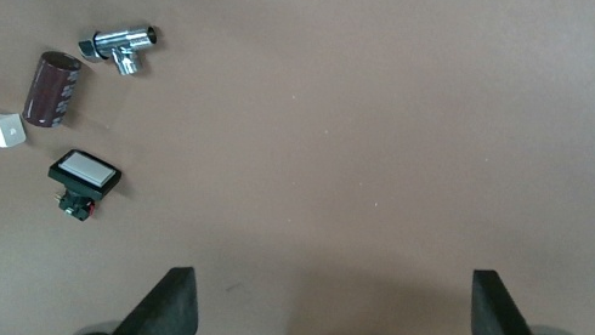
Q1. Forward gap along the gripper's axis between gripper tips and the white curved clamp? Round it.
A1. 10 in

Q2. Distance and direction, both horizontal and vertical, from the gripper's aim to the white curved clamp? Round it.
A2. 12 in left, then 1 in up

